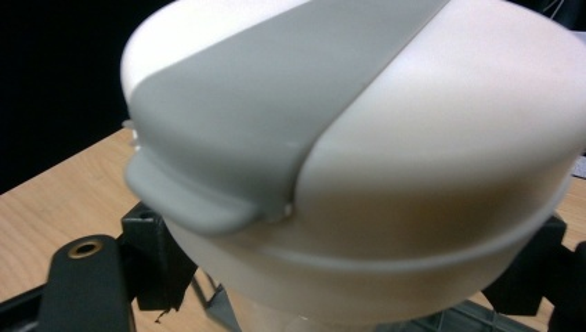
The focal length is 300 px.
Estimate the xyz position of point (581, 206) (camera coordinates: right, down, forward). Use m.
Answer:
(0.290, 0.041, 0.300)

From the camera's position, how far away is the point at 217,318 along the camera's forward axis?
233 millimetres

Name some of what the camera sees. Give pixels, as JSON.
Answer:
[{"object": "round white lidded container", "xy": [360, 159]}]

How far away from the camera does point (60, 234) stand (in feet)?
1.049

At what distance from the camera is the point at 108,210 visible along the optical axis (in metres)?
0.342

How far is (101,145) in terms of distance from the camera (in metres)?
0.449

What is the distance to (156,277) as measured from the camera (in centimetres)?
7.3

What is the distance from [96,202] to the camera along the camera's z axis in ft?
1.162

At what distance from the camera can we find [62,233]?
321 millimetres

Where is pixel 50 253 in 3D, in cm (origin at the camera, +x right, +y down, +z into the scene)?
(-24.4, 8.9, 30.0)

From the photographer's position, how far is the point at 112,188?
1.218 feet
